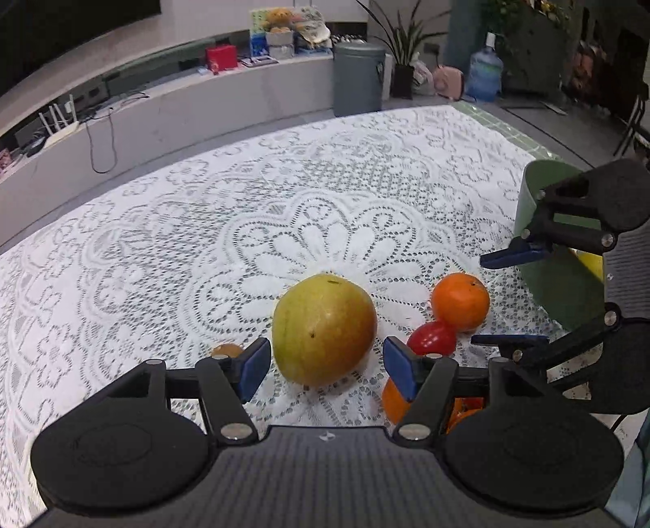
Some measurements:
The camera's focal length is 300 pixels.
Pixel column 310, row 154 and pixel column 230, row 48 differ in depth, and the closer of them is pixel column 310, row 154.
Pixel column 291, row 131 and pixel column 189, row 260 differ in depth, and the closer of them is pixel column 189, row 260.
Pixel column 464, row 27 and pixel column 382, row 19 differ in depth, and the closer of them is pixel column 382, row 19.
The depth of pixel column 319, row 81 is 1359 mm.
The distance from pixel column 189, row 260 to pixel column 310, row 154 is 213 mm.
